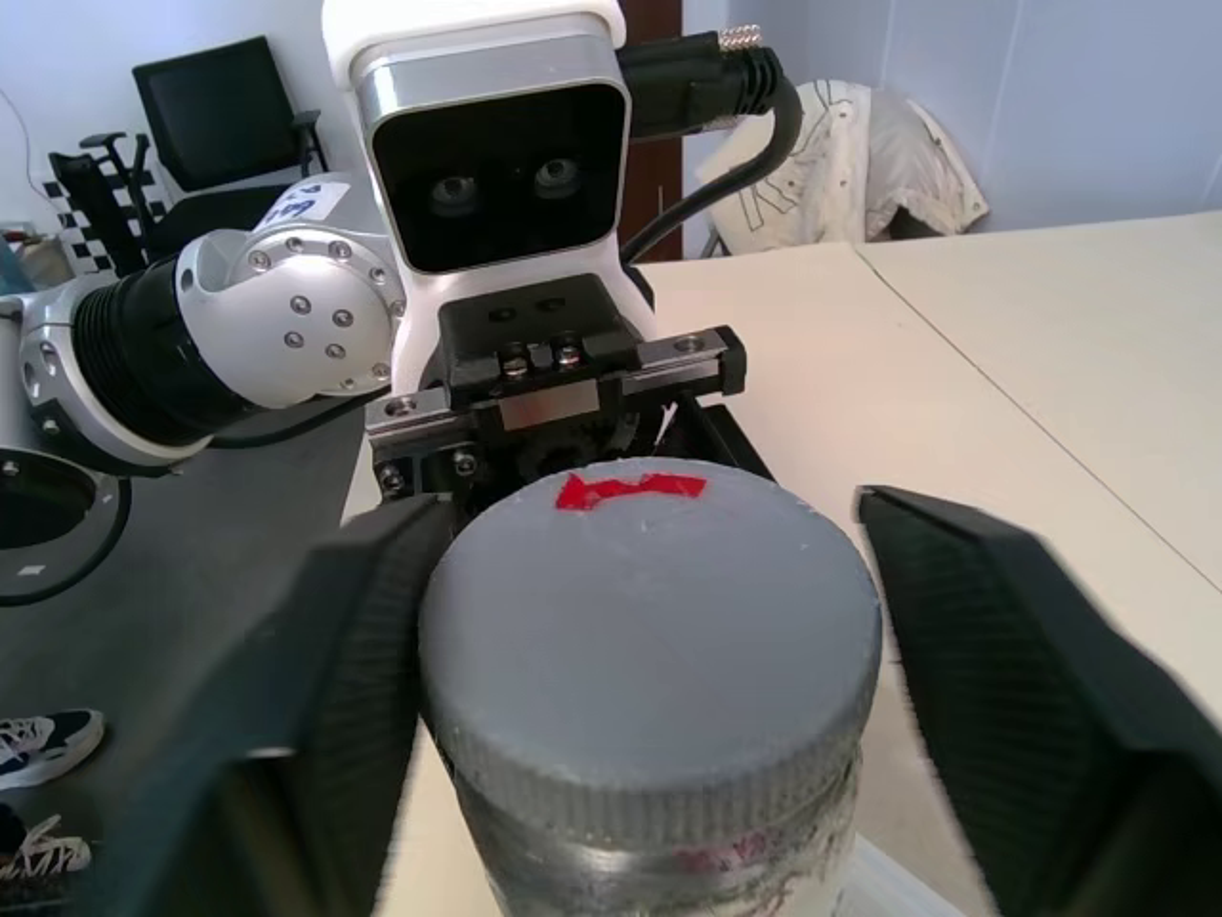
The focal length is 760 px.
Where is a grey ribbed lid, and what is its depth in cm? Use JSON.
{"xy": [652, 663], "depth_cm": 7.1}
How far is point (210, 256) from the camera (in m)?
0.218
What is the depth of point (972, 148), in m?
1.076
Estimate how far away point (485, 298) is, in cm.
15.3
